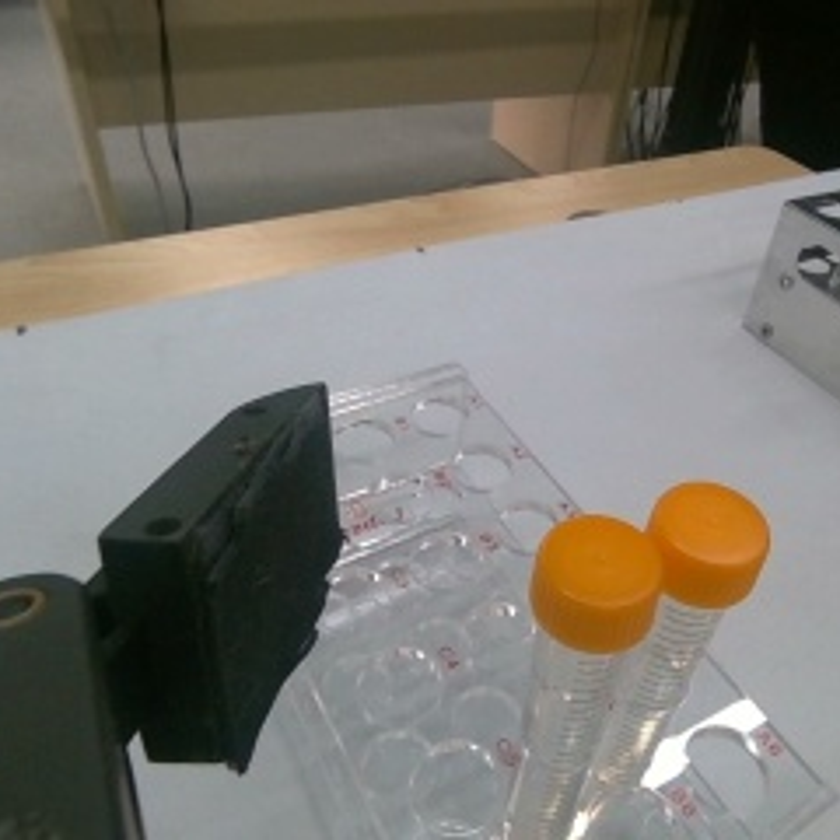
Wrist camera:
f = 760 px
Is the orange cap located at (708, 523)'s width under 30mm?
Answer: yes
